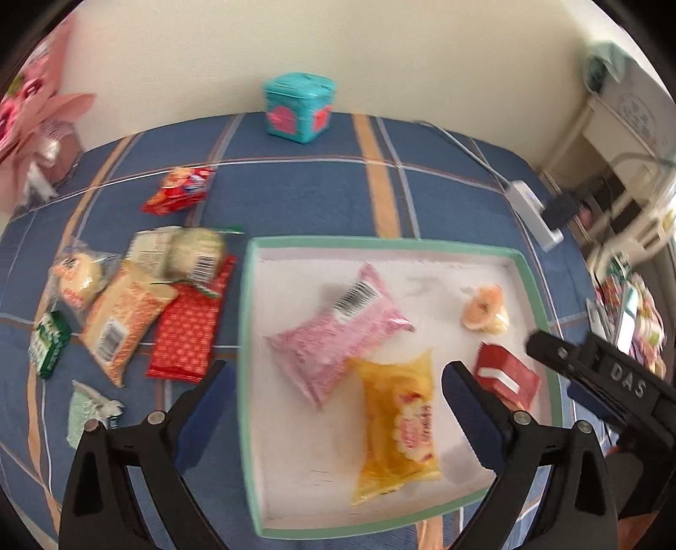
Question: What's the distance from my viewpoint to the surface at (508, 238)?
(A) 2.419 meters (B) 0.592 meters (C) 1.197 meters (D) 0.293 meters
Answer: D

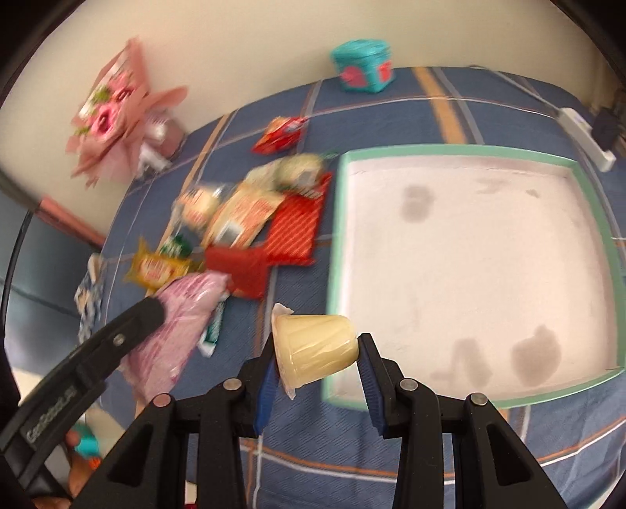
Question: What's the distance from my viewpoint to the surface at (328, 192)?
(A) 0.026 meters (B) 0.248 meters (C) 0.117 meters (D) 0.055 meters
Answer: B

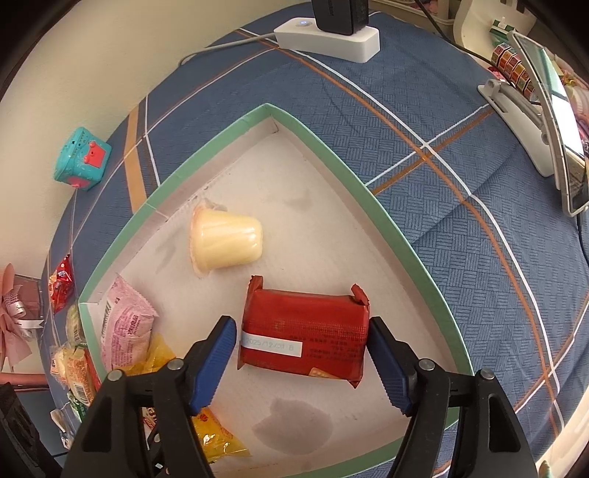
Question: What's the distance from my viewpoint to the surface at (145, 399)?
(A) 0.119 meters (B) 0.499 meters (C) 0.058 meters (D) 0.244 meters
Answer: C

